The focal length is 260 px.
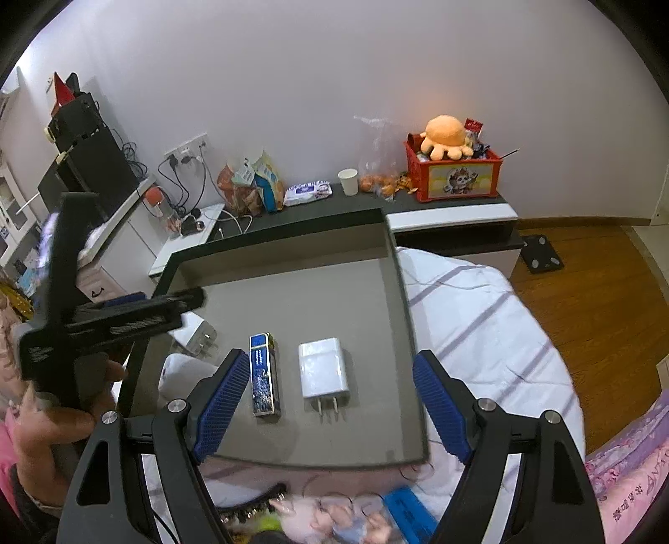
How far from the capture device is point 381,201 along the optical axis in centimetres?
88.8

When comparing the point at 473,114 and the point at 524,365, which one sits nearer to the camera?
the point at 524,365

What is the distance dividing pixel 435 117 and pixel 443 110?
0.048m

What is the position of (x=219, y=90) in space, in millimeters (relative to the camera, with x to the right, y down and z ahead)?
(-419, -745, 701)

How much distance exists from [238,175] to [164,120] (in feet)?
1.512

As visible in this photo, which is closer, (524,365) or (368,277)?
(524,365)

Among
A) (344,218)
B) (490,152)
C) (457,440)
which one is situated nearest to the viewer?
(457,440)

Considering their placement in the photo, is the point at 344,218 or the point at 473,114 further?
the point at 473,114

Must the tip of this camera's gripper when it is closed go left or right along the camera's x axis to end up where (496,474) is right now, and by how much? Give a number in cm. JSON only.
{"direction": "right", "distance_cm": 4.2}

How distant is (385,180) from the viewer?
0.907 metres

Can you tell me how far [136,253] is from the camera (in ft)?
2.830

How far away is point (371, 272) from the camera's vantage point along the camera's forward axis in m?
0.279

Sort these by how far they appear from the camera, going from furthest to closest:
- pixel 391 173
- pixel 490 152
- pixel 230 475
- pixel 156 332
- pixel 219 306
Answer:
pixel 391 173 → pixel 490 152 → pixel 219 306 → pixel 230 475 → pixel 156 332

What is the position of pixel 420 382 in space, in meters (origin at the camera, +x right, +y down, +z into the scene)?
(0.040, 0.042, 0.102)

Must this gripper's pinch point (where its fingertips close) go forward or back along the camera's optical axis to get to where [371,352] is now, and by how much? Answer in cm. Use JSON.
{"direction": "forward", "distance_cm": 9.3}

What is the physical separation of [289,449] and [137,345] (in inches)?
7.74

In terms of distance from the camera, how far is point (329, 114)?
2.642 ft

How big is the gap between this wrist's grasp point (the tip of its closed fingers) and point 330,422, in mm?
96

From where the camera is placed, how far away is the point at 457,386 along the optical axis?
81 millimetres

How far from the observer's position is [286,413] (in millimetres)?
202

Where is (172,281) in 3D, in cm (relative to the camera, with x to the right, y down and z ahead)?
(-20.9, -0.7, 29.8)

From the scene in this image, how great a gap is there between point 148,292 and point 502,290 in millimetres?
1184

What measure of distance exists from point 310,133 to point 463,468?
3.424 ft

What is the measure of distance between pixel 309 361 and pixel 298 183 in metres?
0.983

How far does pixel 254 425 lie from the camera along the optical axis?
0.199 m

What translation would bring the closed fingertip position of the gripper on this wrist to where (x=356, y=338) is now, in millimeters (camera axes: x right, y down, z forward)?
(24, 11, 105)

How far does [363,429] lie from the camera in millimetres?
181
